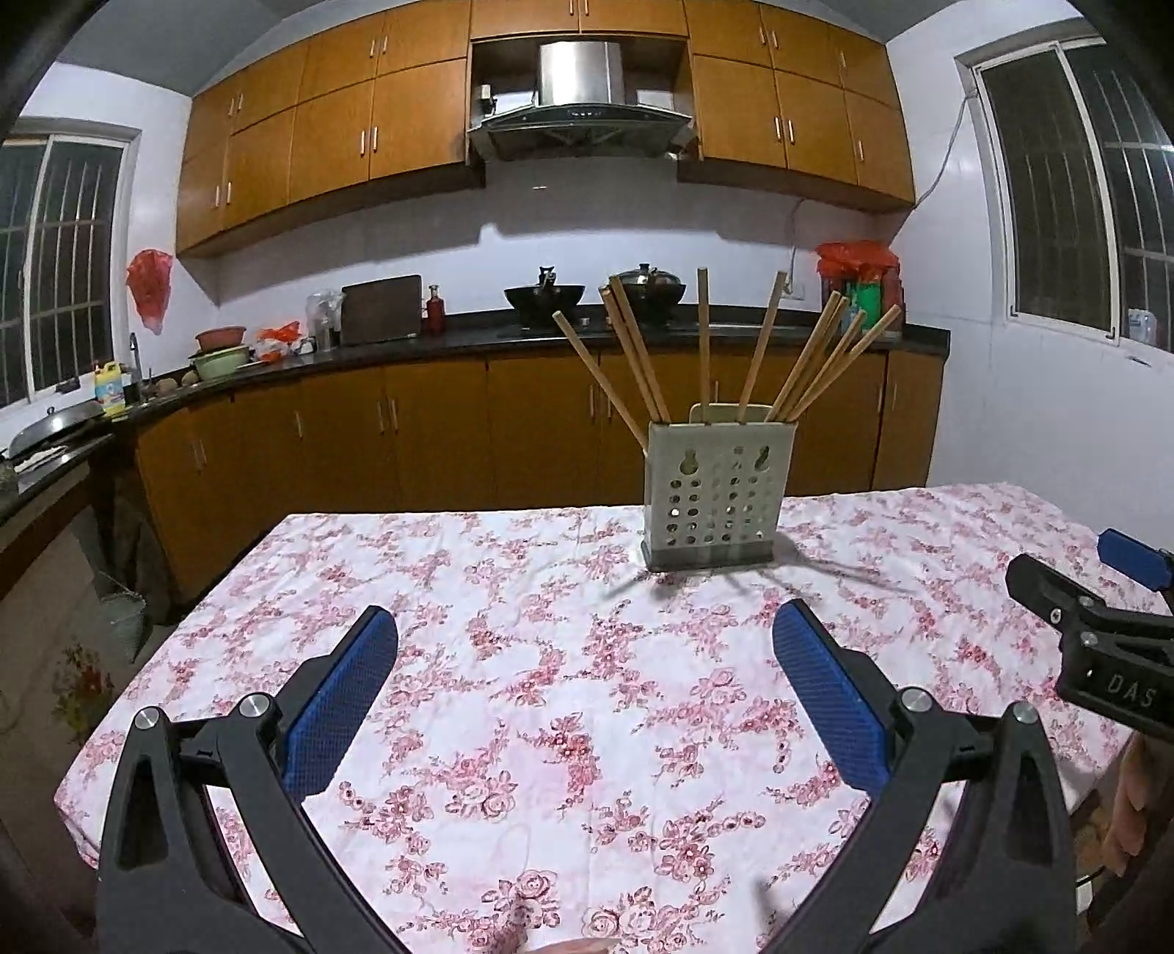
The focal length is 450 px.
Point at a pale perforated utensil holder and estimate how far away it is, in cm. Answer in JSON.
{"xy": [715, 481], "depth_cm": 39.0}
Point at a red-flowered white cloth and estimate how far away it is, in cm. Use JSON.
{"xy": [588, 746], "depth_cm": 23.8}
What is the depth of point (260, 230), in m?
1.560
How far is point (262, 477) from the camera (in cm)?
159.3
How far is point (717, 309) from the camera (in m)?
1.976
